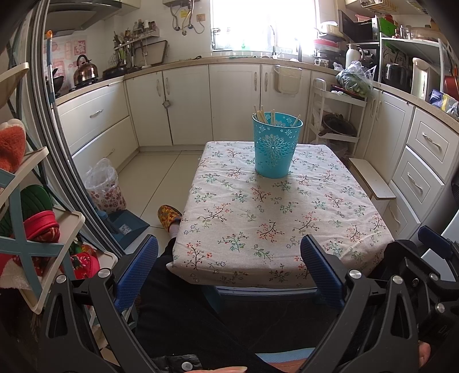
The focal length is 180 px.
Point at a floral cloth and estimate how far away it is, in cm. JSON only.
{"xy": [244, 224], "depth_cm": 36.1}
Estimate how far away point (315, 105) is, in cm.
106.3
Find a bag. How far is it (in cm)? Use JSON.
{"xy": [101, 182], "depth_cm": 80.5}
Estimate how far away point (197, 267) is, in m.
0.28
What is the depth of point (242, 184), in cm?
47.0
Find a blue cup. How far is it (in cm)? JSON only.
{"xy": [276, 141], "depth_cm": 41.2}
